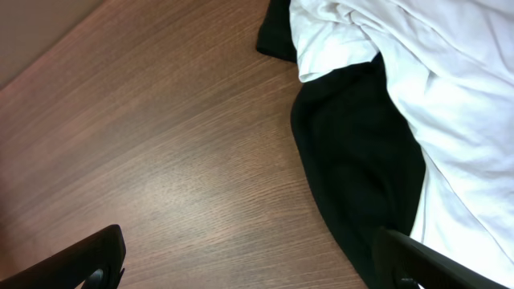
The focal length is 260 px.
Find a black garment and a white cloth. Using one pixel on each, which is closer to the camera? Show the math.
Black garment: at (359, 149), depth ≈ 23.7 cm
White cloth: at (443, 39), depth ≈ 20.6 cm
Compare the depths: 20.6 < 23.7
Answer: white cloth
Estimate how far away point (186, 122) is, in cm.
32.4
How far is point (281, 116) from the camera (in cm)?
28.1
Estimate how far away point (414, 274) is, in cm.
7.3
